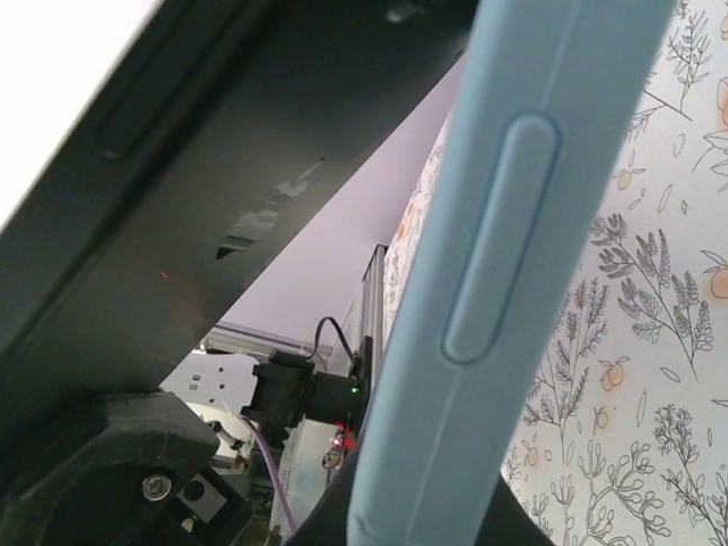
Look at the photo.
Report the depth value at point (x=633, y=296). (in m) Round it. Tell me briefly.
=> From the viewpoint of this photo, point (x=633, y=296) is 0.21 m away.
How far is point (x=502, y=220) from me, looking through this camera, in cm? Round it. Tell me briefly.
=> Looking through the camera, point (x=502, y=220) is about 5 cm away.
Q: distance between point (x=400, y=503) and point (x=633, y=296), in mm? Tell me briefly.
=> distance from point (x=400, y=503) to point (x=633, y=296) is roughly 187 mm
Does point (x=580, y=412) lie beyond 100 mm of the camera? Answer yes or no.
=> Yes.
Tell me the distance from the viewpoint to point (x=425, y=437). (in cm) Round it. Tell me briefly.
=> The distance between the lens and point (x=425, y=437) is 6 cm.
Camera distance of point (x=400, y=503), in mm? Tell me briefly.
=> From where the picture was taken, point (x=400, y=503) is about 60 mm away.
